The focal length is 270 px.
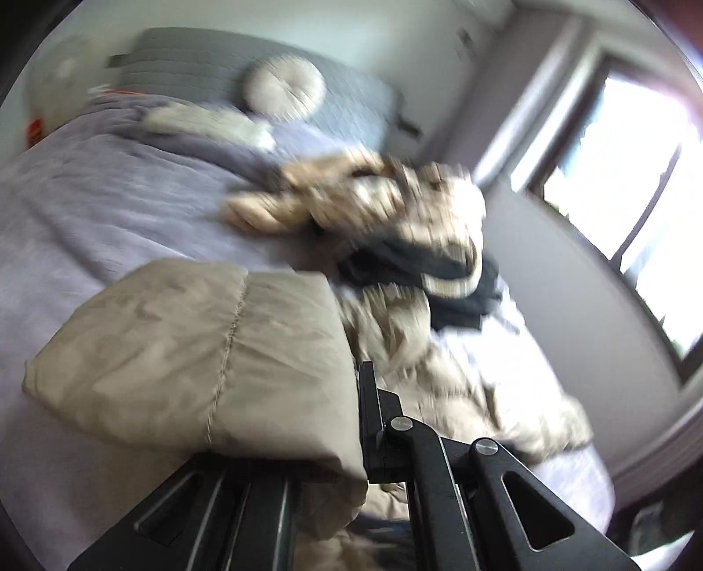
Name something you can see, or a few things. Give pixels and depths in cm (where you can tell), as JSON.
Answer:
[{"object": "window", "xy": [636, 176]}, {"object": "grey headboard", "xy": [197, 57]}, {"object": "lilac-grey bedspread", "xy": [87, 197]}, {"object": "jacket", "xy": [452, 386], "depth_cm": 40.9}, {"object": "round cushion", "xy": [286, 88], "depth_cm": 99.0}]

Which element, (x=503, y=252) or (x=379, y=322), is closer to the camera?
(x=379, y=322)

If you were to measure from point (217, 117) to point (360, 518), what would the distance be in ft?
3.789

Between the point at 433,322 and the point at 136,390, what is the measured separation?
0.542m

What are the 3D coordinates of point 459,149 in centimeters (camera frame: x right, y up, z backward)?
(68.3, 98.0, -146.7)

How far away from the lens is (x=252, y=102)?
0.980m

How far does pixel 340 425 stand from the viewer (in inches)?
2.80

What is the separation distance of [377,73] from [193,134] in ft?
3.959

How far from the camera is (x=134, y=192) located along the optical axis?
0.441m

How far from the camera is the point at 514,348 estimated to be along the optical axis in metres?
0.644

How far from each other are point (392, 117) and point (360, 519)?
6.186 feet

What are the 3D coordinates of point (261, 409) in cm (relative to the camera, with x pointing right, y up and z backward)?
(-2.6, -3.0, -6.8)

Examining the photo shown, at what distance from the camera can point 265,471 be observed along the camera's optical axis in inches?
2.36

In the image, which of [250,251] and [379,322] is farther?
[250,251]

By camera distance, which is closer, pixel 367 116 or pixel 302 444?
pixel 302 444

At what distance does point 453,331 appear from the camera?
1.916 ft

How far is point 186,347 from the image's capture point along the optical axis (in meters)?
0.081

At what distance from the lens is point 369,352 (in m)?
0.348
